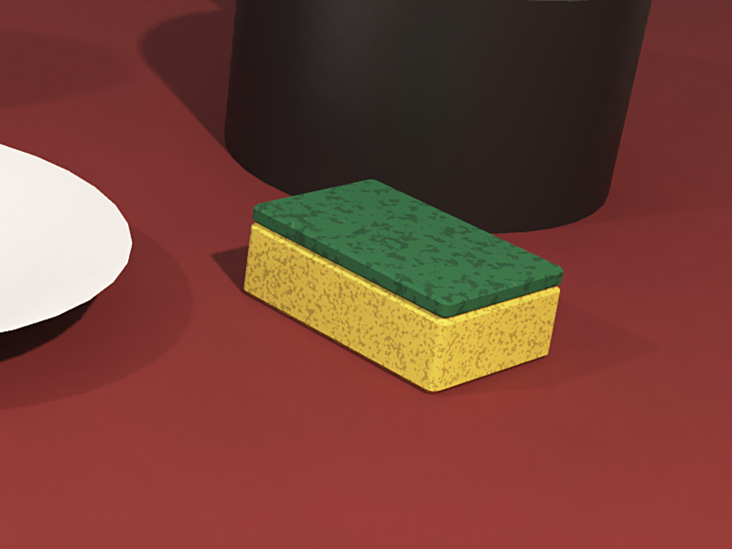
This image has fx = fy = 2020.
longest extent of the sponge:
11.0 cm
